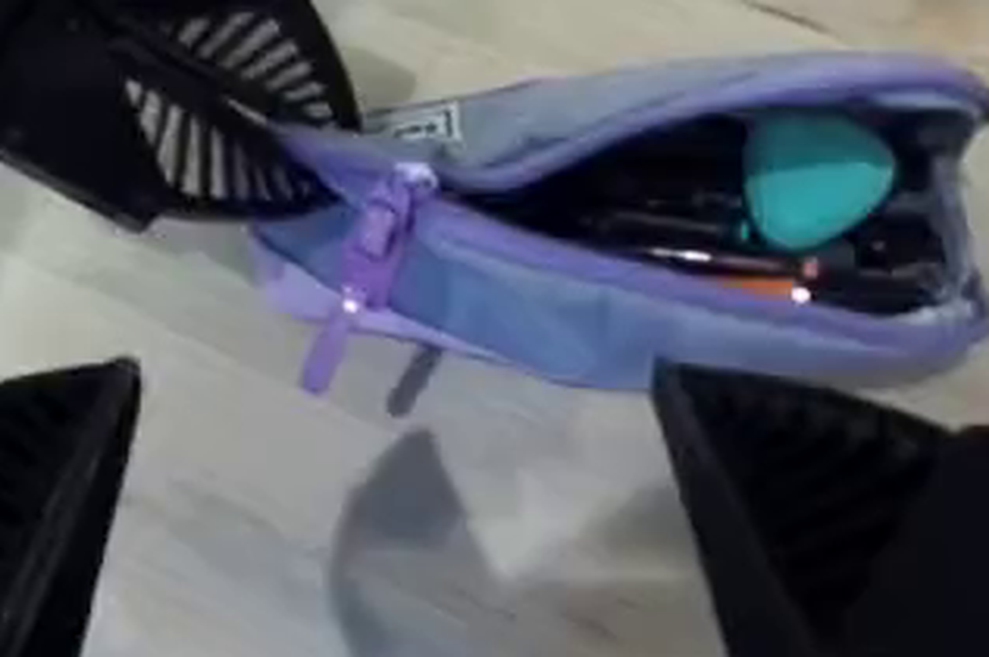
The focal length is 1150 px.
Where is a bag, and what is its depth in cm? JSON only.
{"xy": [445, 264], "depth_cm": 31.7}
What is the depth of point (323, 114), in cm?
32.4
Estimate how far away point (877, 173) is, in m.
0.331
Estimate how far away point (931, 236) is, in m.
0.327
